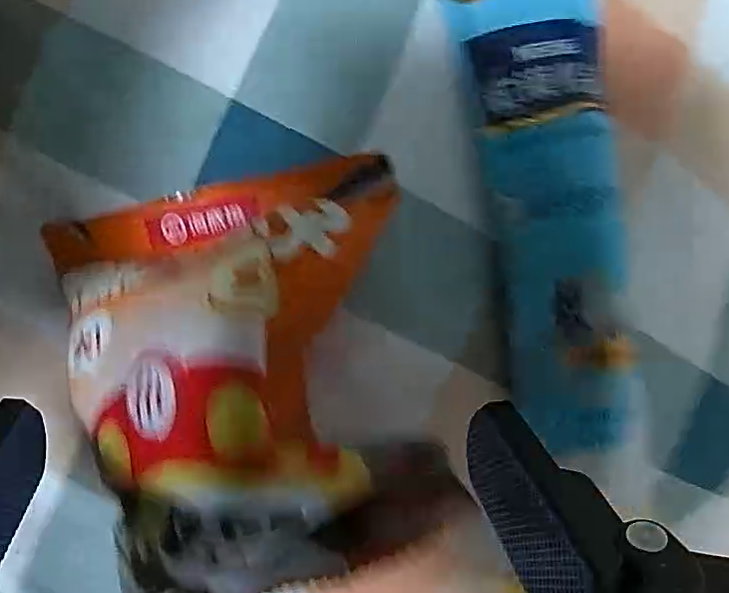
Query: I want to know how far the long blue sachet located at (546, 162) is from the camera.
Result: 0.122 m
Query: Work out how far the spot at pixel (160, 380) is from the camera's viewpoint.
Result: 0.114 m
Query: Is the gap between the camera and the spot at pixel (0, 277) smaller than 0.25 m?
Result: yes
